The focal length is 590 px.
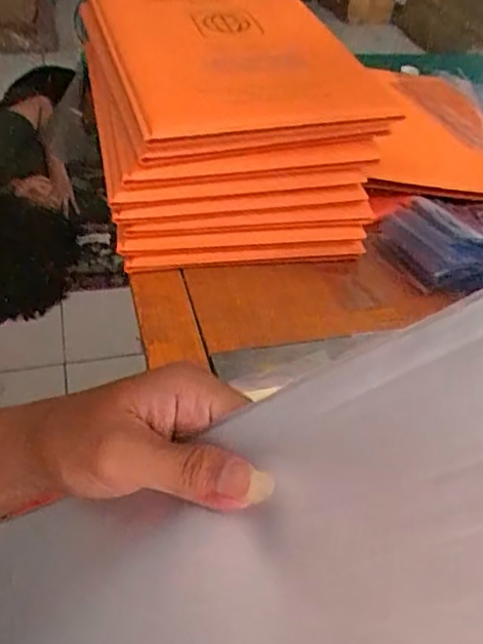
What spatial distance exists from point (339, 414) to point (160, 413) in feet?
0.282

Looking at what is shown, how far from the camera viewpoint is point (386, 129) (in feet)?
1.848

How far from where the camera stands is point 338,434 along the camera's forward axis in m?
0.240

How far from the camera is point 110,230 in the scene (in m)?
2.269

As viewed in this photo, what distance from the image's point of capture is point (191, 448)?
0.265m

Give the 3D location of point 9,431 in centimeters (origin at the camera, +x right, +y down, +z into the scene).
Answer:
(-12.9, 6.1, 33.3)

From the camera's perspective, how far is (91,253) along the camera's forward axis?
2130 millimetres

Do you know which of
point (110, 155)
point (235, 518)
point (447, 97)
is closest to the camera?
point (235, 518)

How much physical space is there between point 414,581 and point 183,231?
408mm

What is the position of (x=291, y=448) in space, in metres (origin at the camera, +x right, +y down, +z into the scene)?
(0.021, 0.053, 0.248)

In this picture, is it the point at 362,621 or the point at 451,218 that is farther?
the point at 451,218

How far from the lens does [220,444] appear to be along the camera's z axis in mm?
264

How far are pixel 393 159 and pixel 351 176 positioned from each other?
13.0 cm

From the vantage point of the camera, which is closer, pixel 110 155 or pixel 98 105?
pixel 110 155

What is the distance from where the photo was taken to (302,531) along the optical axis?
23.9cm

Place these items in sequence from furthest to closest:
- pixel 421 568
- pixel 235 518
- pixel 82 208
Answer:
1. pixel 82 208
2. pixel 235 518
3. pixel 421 568

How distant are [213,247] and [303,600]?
15.81 inches

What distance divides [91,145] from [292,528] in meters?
2.269

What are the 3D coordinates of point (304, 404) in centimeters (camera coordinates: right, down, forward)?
(2.6, 3.5, 24.7)

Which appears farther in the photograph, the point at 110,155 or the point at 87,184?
the point at 87,184

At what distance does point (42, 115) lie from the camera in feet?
7.974

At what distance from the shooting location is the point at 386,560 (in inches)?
8.77
